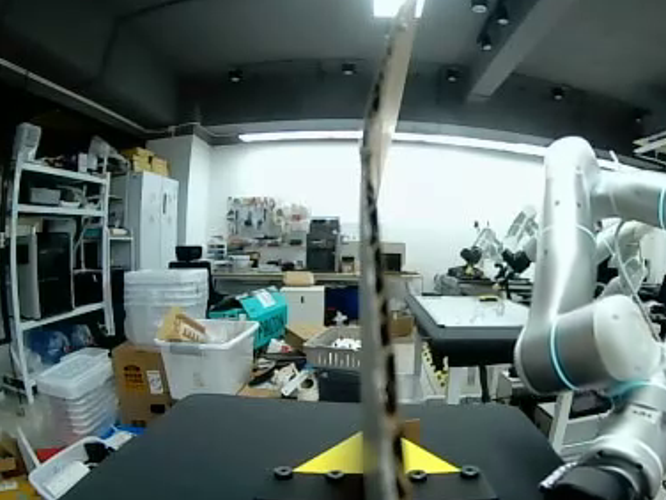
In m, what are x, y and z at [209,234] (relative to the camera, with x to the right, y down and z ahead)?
(-1.768, -0.249, 5.182)

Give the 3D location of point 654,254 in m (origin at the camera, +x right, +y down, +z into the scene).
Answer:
(5.335, -0.140, 4.578)

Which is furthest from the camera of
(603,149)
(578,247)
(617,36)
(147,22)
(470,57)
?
(603,149)

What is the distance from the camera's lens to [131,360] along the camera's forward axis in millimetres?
1671

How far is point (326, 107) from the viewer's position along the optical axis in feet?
15.15

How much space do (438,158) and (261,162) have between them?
2.50m

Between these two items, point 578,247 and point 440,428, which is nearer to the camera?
point 578,247

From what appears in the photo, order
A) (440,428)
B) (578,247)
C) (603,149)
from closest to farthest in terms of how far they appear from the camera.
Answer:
(578,247), (440,428), (603,149)

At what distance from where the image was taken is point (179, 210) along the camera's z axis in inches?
181.07

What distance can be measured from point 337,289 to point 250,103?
274.2cm

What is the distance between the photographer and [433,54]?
3.81 meters

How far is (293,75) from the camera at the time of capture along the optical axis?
4.66 meters

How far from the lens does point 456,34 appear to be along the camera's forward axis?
10.797 feet

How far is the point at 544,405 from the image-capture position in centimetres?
150.2

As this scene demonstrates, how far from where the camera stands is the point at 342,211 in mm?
5069

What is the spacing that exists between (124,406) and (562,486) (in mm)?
2056

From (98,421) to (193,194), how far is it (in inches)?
146.64

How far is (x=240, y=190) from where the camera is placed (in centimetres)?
521.8

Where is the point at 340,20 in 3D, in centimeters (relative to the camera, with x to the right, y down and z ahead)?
(0.5, -234.9, 329.8)

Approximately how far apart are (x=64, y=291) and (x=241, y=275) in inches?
92.10

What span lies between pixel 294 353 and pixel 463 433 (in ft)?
3.47

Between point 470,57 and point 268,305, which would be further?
point 470,57
